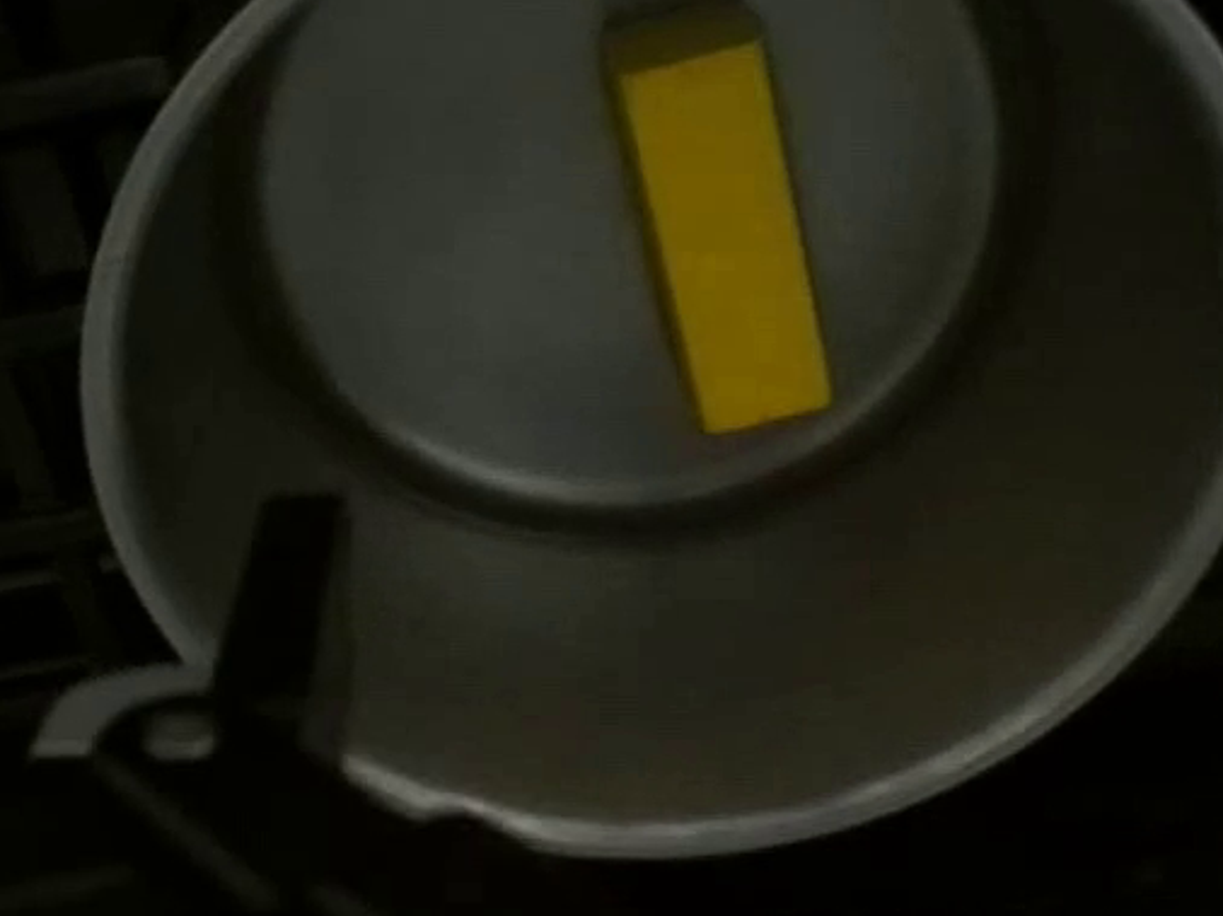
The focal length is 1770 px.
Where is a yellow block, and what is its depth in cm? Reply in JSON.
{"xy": [726, 221], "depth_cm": 33.6}
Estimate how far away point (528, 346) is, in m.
0.380
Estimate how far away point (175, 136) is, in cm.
25.2
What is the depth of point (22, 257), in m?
0.383
